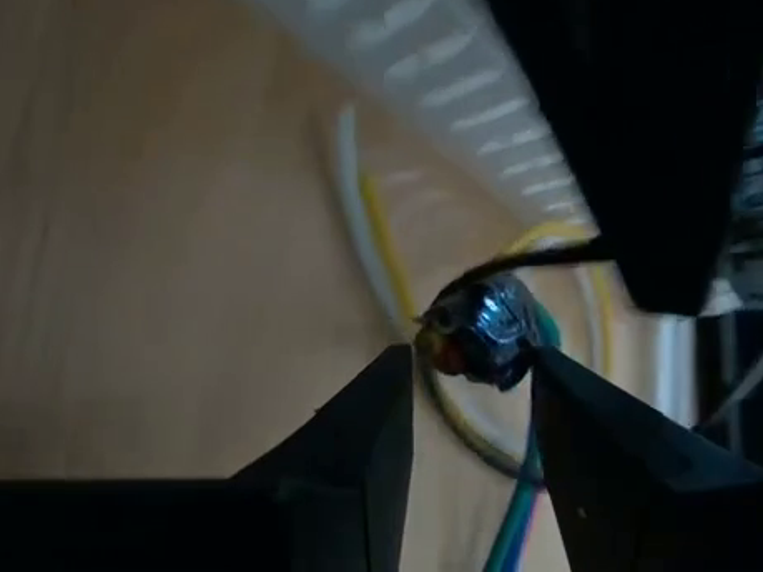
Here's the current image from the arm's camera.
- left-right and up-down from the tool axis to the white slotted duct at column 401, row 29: 0.5 inches left; 2.6 inches up
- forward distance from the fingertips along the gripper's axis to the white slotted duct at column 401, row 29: 1.7 inches
